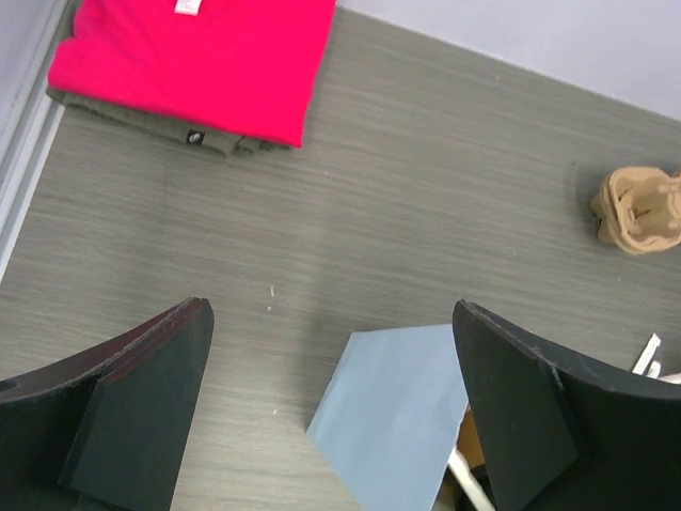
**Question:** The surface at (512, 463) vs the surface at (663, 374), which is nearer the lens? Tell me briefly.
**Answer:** Looks like the surface at (512, 463).

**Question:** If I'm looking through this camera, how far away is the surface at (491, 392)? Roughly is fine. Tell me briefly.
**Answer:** Roughly 11 cm from the viewpoint.

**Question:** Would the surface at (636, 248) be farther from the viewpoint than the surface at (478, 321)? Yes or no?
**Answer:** yes

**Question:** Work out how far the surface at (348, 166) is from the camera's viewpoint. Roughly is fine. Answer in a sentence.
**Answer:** It's 48 cm away.

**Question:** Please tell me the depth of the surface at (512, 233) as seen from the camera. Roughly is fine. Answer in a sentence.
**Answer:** I'd estimate 51 cm.

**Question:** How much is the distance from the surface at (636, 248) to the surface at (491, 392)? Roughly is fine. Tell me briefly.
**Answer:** 49 cm

